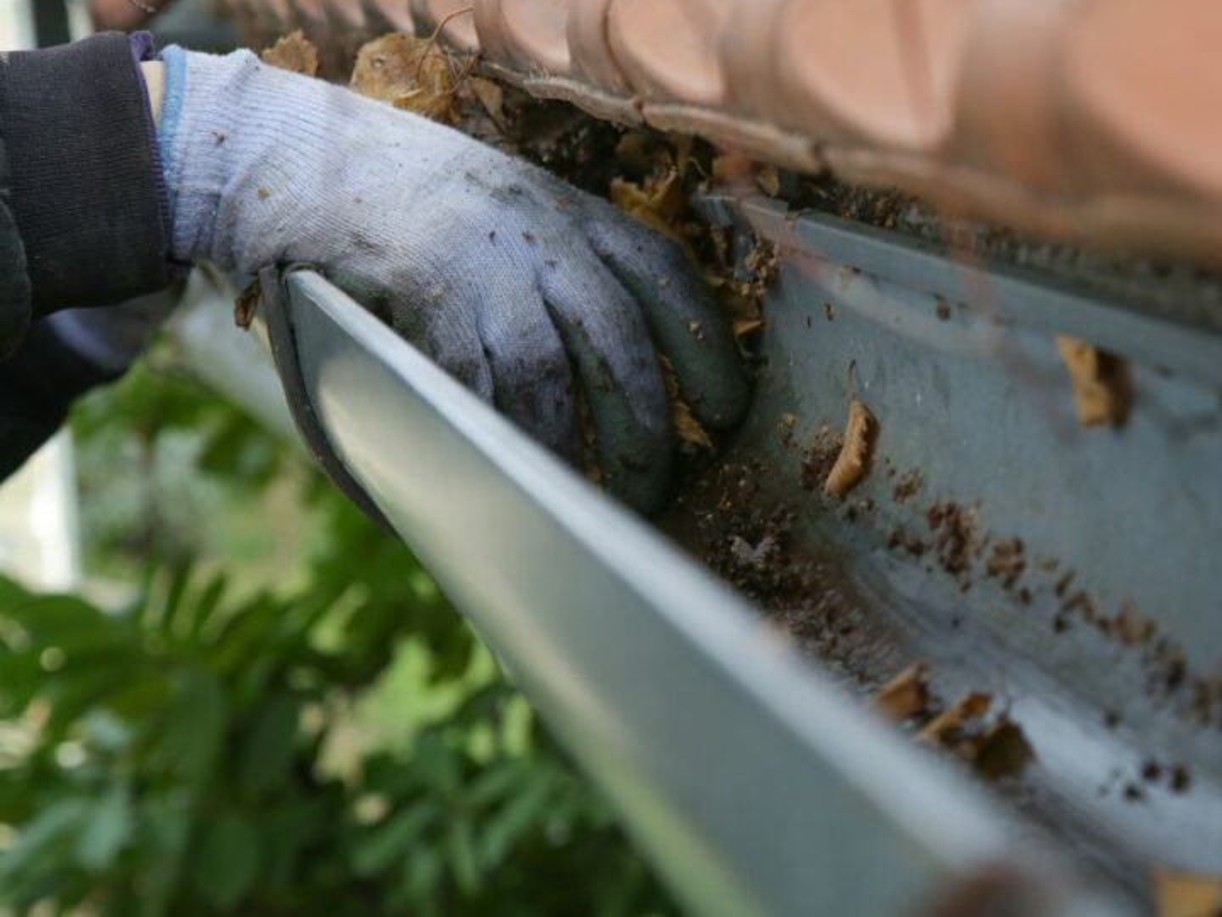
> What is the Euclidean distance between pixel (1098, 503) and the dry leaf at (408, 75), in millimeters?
approx. 364 millimeters
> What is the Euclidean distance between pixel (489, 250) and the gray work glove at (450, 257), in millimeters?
approx. 12 millimeters
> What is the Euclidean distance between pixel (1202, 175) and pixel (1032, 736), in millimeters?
approx. 153 millimeters
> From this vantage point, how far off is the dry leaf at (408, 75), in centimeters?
approx. 84.2 centimeters
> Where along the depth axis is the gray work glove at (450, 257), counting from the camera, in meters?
approx. 0.747 meters
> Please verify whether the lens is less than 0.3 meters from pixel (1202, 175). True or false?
false
